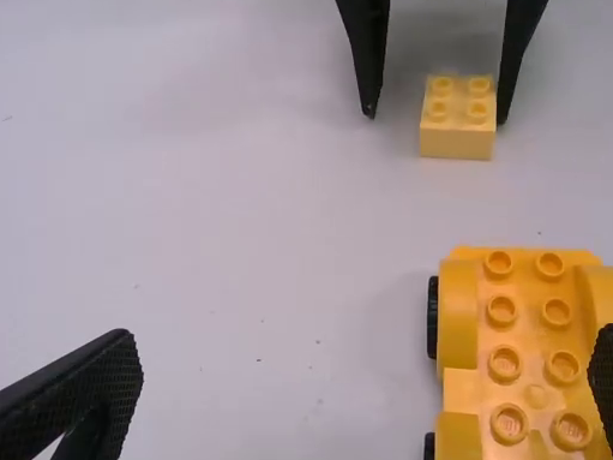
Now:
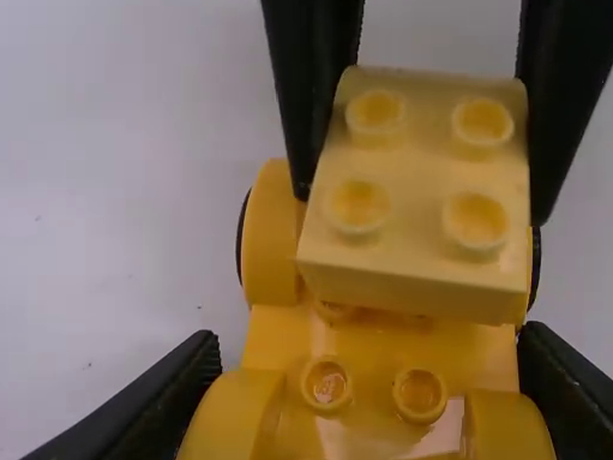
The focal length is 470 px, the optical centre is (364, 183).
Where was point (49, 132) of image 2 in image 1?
[130, 229]
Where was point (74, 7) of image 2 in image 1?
[119, 134]
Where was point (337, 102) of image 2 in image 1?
moved
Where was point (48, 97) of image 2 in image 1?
[121, 205]
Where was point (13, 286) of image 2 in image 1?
[139, 335]
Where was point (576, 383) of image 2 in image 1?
on the gripper
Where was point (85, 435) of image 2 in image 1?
on the gripper
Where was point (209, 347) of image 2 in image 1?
on the gripper
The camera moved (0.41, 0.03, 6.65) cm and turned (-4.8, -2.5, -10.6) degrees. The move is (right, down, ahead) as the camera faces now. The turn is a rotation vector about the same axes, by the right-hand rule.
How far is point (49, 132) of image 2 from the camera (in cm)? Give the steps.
Same point in image 1: (130, 229)
Lens distortion: small
Corrected for the turn = (130, 229) rotated by (4.8, 2.5, 10.6) degrees = (154, 148)
Parallax in x = 154 - 49 = 105 px
Pixels from centre = 154 - 364 = -210 px
Depth = (focal length · move right - pixels from centre · move ahead) / parallax = (470 · 0.41 - (-210) · 6.65) / 105 = (192.7 - (-1396.5)) / 105 = 1589.2 / 105 = 15.1 cm
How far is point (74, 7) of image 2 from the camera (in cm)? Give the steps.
Same point in image 1: (119, 134)
Lens distortion: small
Corrected for the turn = (119, 134) rotated by (4.8, 2.5, 10.6) degrees = (157, 53)
Parallax in x = 157 - 74 = 83 px
Pixels from centre = 157 - 364 = -207 px
Depth = (focal length · move right - pixels from centre · move ahead) / parallax = (470 · 0.41 - (-207) · 6.65) / 83 = (192.7 - (-1376.55)) / 83 = 1569.25 / 83 = 18.9 cm
